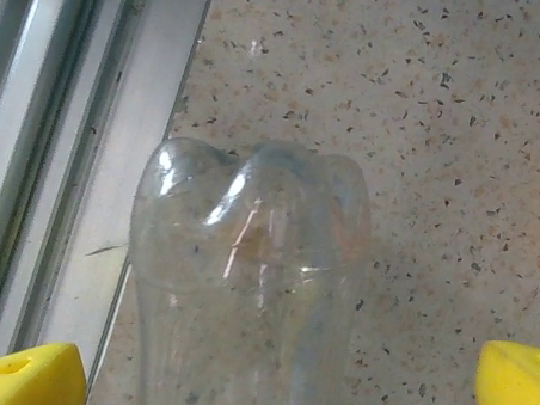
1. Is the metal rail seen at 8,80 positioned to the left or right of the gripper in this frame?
Left.
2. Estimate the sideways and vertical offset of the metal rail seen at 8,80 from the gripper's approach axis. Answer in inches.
3.4 inches to the left, 1.5 inches up.
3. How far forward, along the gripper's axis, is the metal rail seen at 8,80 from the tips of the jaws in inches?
3.3 inches.
